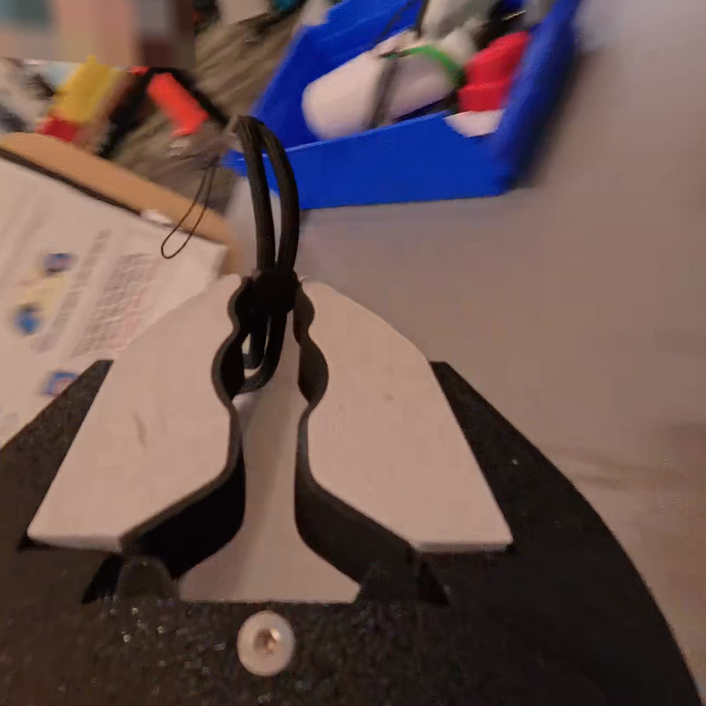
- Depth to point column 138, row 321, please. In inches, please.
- Estimated at 14.1 inches.
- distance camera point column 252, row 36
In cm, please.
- 331.0 centimeters from the camera.
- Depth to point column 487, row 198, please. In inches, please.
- Roughly 15.8 inches from the viewpoint.
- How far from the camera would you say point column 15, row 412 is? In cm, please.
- Roughly 30.6 centimeters from the viewpoint.
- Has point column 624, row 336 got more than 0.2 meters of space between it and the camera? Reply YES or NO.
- YES.
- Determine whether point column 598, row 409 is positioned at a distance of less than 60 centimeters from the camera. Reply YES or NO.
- YES.
